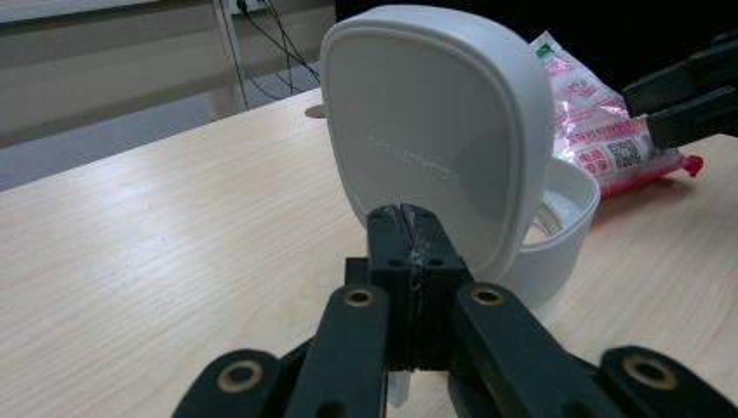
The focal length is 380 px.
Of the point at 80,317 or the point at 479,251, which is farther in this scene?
the point at 80,317

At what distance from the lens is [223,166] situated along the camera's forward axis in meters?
0.403

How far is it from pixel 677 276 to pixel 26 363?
16.12 inches

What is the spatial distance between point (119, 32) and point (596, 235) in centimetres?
162.9

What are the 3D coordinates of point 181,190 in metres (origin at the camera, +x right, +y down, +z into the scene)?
(-0.184, -0.018, 0.370)

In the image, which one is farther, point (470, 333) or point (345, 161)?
point (345, 161)

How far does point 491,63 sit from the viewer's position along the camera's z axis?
81mm

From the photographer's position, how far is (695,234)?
0.901ft

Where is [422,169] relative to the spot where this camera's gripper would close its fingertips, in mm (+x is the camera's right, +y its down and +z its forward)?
(6, -19, 0)

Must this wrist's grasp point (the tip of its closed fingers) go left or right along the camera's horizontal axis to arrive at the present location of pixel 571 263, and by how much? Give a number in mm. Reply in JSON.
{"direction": "right", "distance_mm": 73}

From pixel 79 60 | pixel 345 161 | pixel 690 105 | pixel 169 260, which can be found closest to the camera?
pixel 345 161

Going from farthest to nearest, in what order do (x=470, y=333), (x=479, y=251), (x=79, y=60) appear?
(x=79, y=60) > (x=479, y=251) > (x=470, y=333)

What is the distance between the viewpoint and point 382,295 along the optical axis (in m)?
0.073

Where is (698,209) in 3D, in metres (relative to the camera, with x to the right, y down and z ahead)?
(0.261, 0.001, 0.297)

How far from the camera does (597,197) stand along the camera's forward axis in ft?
0.487

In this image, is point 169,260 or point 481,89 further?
point 169,260

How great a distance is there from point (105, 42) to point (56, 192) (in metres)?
1.266

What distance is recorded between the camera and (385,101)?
0.110m

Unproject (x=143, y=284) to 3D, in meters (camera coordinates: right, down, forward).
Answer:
(-0.162, 0.054, 0.269)

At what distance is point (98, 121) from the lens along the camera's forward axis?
1.426m

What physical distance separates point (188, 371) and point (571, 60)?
0.419 metres

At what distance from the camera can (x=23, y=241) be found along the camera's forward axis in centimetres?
31.8

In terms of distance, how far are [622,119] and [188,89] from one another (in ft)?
5.294

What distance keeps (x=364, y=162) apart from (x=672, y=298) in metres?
0.232

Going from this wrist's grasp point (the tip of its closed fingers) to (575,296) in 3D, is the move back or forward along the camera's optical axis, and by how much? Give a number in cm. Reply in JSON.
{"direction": "forward", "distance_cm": 12.5}

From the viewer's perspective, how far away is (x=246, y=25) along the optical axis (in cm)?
152.0

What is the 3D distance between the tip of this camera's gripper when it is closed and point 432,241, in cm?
2.6
